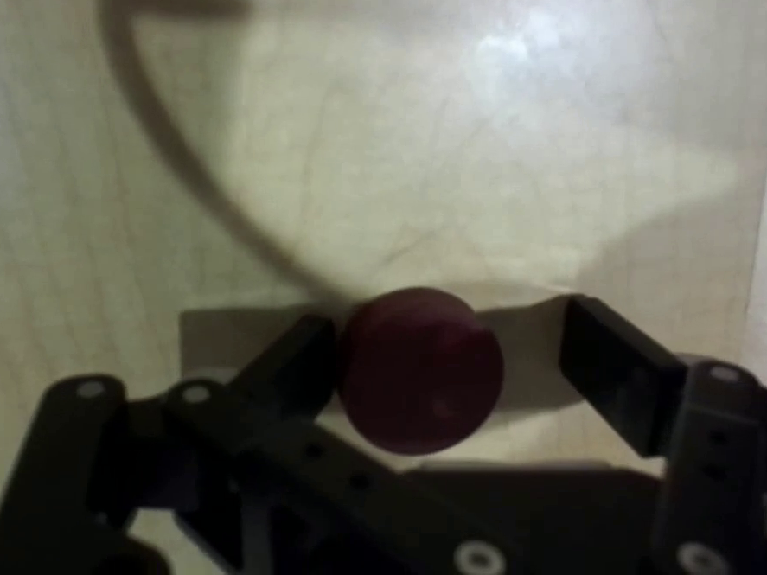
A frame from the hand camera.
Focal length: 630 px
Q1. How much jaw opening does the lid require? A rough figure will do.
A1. 0.04 meters

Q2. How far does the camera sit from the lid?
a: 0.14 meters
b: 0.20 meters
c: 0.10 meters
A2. a

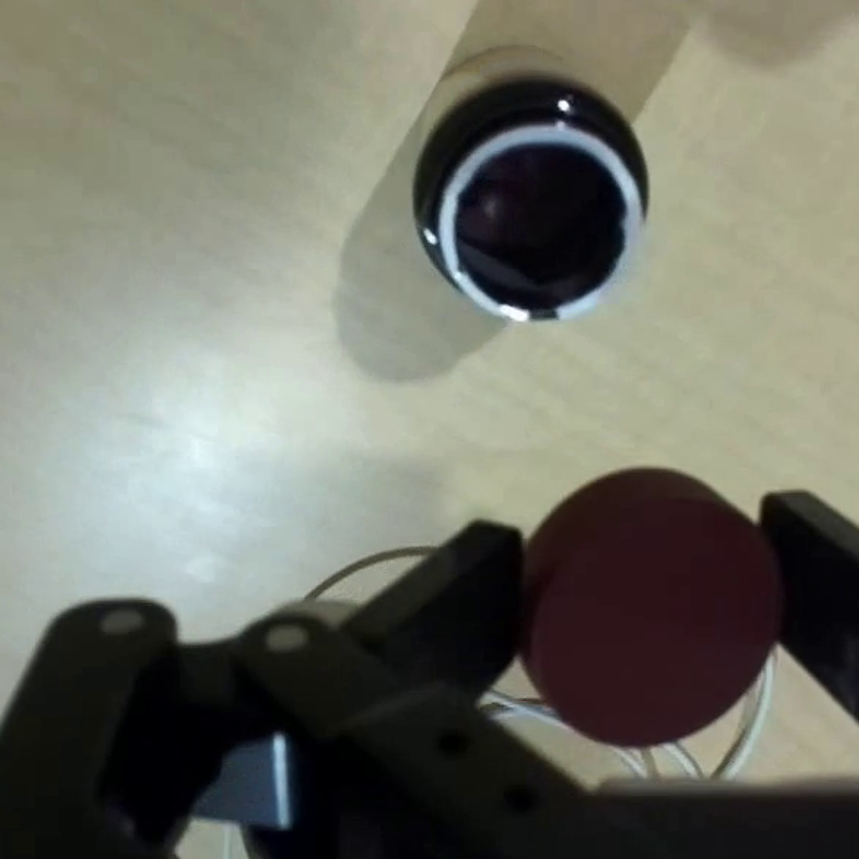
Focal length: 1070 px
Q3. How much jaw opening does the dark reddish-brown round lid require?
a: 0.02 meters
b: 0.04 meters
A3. b

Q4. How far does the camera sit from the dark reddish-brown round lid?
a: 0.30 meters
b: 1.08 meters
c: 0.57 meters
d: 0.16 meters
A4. d

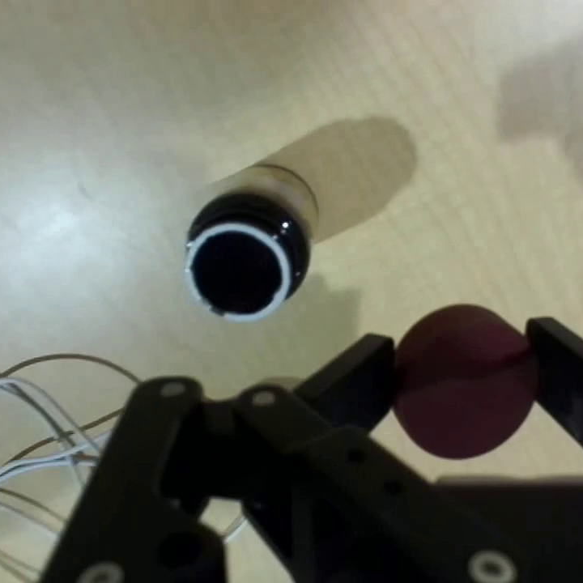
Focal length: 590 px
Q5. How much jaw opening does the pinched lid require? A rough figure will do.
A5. 0.04 meters

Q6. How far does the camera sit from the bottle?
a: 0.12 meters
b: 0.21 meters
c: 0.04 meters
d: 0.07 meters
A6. b

